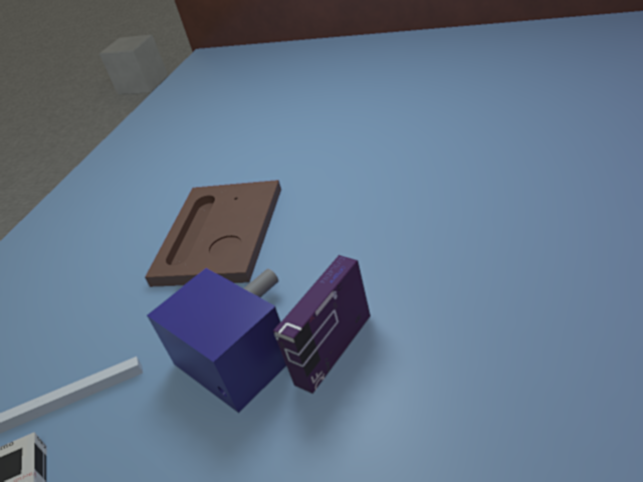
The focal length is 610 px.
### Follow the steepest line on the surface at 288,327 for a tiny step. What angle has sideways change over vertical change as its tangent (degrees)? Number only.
90

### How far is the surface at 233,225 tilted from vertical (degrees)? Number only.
90

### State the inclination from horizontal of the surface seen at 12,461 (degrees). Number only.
0

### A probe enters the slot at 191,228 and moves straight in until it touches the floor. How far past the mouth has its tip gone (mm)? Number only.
14

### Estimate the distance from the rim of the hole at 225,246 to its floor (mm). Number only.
3

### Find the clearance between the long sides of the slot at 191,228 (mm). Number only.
31

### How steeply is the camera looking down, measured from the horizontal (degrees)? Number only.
38

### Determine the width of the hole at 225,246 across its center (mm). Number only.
43

